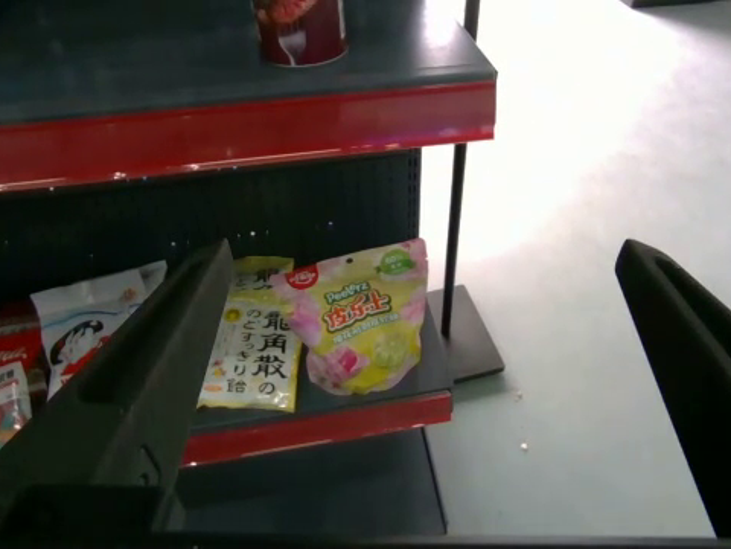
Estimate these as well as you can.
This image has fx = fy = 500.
The 3D distance between the spot at pixel (19,316) and the spot at pixel (134,401) comes to 81.5 cm.
The straight-line distance between the spot at pixel (518,163) and the spot at pixel (191,343) is 205.7 cm.
The depth of the spot at pixel (5,485) is 6.4 cm.
Of the spot at pixel (597,488) and the spot at pixel (518,163), the one nearer the lens is the spot at pixel (597,488).
Measured from the camera, the farther of the spot at pixel (191,343) and the spot at pixel (605,333) is the spot at pixel (605,333).
Measured from the camera, the spot at pixel (19,316) is 74.5 cm away.
